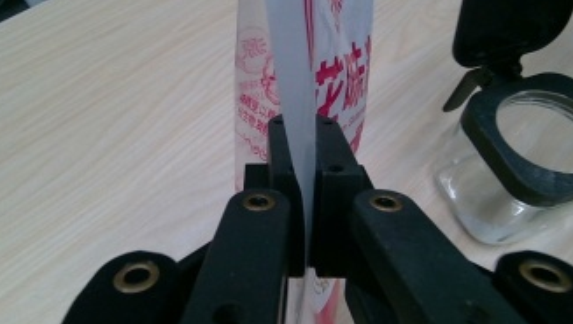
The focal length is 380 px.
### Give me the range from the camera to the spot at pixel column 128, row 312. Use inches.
~2.1 in

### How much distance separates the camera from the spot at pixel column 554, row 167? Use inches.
~11.5 in

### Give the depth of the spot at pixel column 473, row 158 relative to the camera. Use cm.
~29.9 cm

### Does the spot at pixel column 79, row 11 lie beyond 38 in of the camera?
nope

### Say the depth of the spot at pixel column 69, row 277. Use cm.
~26.2 cm

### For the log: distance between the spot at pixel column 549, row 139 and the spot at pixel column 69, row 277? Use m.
~0.376 m

